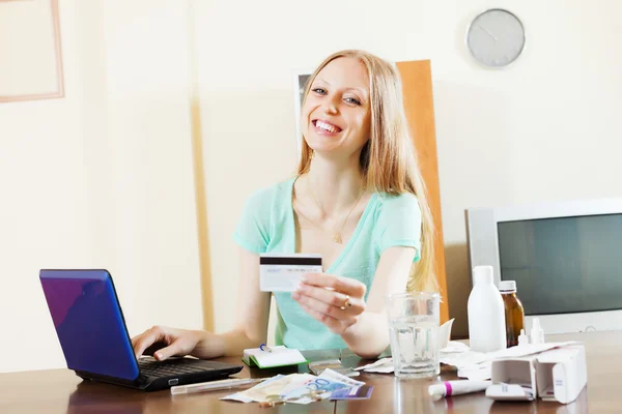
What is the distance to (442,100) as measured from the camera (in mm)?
3521

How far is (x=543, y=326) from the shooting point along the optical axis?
306cm

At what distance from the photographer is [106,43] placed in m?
3.50

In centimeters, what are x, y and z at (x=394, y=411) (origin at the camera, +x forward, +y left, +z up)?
(96, -11, -26)

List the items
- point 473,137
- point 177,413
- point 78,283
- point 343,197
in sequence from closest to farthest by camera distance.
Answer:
point 177,413 < point 78,283 < point 343,197 < point 473,137

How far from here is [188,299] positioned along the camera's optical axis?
348 cm

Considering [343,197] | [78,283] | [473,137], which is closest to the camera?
[78,283]

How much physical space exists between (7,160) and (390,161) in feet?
7.93

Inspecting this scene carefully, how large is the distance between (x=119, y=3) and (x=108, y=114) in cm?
52

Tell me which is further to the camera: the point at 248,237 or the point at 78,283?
the point at 248,237

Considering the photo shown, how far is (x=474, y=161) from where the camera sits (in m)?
3.52

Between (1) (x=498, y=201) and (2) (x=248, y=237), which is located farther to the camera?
(1) (x=498, y=201)

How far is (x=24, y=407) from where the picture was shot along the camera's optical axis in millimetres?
1173

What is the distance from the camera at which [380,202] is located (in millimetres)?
1796

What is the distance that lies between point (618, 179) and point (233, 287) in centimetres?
186

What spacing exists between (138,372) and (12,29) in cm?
286

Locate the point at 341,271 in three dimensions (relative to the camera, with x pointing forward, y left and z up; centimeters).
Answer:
(174, -7, -15)

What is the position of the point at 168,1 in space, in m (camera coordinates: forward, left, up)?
(3.52, 0.66, 0.95)

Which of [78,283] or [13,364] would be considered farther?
[13,364]

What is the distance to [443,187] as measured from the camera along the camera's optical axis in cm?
354

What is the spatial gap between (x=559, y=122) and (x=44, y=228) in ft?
8.08

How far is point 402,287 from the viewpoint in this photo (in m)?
1.66

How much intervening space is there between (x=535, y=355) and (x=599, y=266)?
7.24 ft
